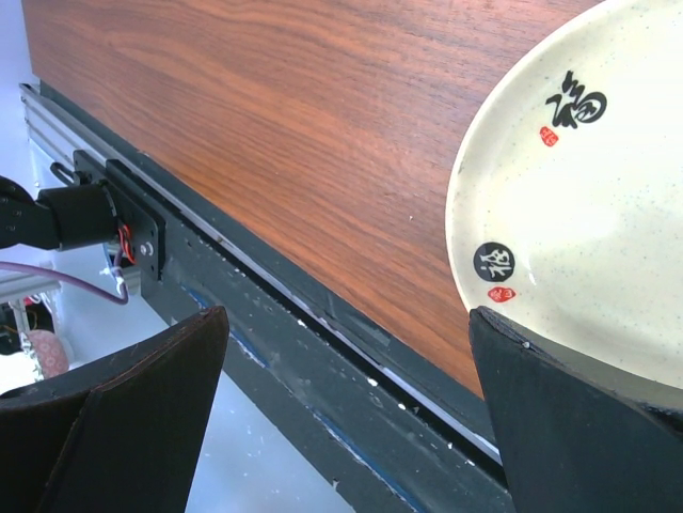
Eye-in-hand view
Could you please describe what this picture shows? The picture shows two black gripper fingers above the edge of a wood-grain table, on which rests a pale speckled plate decorated with black and red markings.
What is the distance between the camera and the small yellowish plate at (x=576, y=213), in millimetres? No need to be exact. Roughly 159 mm
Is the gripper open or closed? The gripper is open.
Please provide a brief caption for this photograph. Speckled plate on a wooden tabletop
